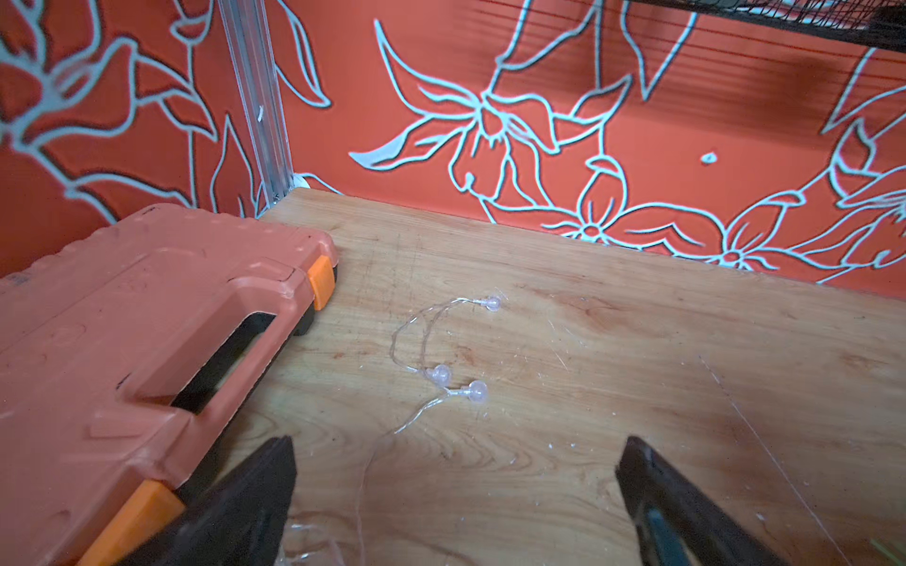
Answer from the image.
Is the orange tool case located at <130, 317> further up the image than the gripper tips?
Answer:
Yes.
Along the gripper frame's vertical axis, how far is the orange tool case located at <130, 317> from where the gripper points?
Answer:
Down 3.2 cm.
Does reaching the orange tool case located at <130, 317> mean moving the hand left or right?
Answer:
Left.
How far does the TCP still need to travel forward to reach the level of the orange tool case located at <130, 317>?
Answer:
About 11.5 cm.
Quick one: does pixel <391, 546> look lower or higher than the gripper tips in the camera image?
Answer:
Lower.
